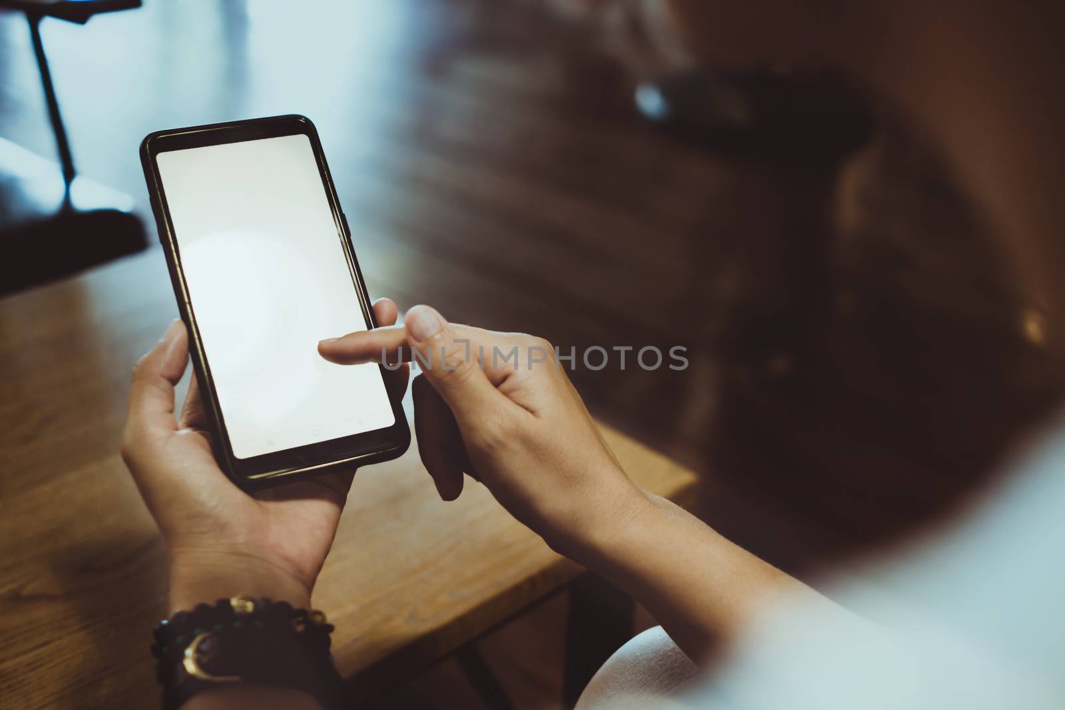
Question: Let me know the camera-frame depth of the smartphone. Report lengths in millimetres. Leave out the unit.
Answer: 475

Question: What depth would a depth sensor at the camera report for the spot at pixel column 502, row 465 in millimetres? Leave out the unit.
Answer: 443

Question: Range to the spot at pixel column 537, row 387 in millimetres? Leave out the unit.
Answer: 442

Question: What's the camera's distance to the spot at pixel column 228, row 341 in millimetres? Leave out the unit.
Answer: 466

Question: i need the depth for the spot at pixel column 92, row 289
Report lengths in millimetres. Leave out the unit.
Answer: 638

